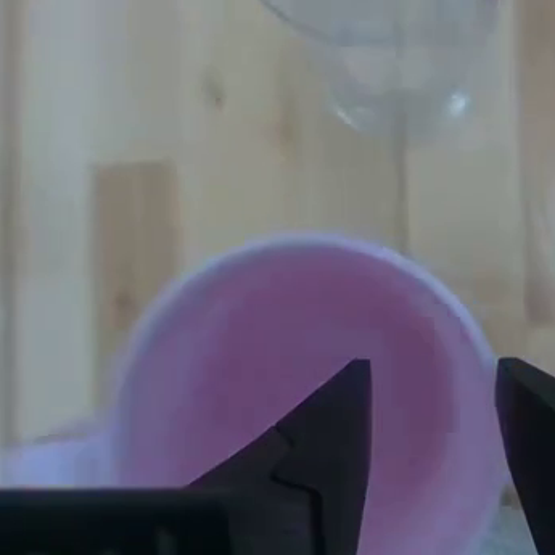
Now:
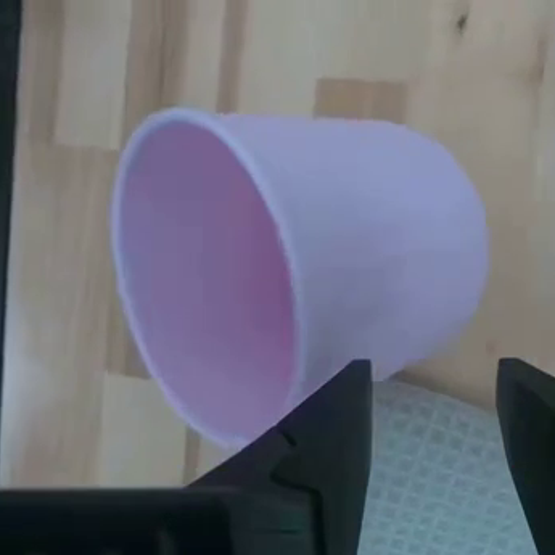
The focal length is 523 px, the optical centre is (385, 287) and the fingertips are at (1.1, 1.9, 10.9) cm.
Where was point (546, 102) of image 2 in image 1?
[301, 154]
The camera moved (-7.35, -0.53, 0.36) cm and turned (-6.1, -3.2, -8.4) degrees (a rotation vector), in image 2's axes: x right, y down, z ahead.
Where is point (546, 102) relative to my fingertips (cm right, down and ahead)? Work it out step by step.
Match in image 1: (301, 154)
Lens distortion: small
Corrected for the turn = (301, 154) rotated by (6.1, 3.2, 8.4) degrees = (353, 85)
Disparity in x = 353 - 546 = -193 px
Pixels from centre = 353 - 385 = -32 px
Depth = (focal length * move right - pixels from centre * move ahead) / disparity = (523 * (-7.35) - (-32) * 0.36) / (-193) = (-3844.05 - (-11.52)) / (-193) = -3832.53 / (-193) = 19.9 cm
Right of the camera = (x - centre x) * depth / focal length = (546 - 385) * 19.9 / 523 = 6.1 cm
Down from the camera = (y - centre y) * depth / focal length = (102 - 287) * 19.9 / 523 = -7.0 cm
Offset = (right, down, depth) - fingertips = (6.1, -7.0, 19.9) - (1.1, 1.9, 10.9) = (5.0, -8.9, 9.0) cm
Between the fingers? no
